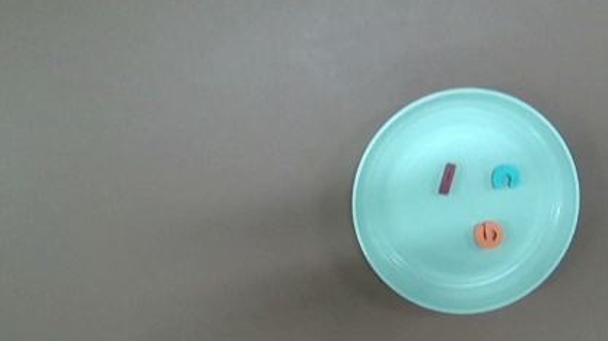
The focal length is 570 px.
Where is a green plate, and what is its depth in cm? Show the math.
Position in the image: (417, 236)
Endpoints: (353, 201), (579, 201)
Apparent size = 579 - 353 = 226 px
Actual size ≈ 19.6 cm
Distance = focal length · actual size / apparent size = 570 · 19.6 / 226 = 49.4 cm
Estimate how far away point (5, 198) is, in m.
0.50
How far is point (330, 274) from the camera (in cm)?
51.7
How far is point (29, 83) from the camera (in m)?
0.48
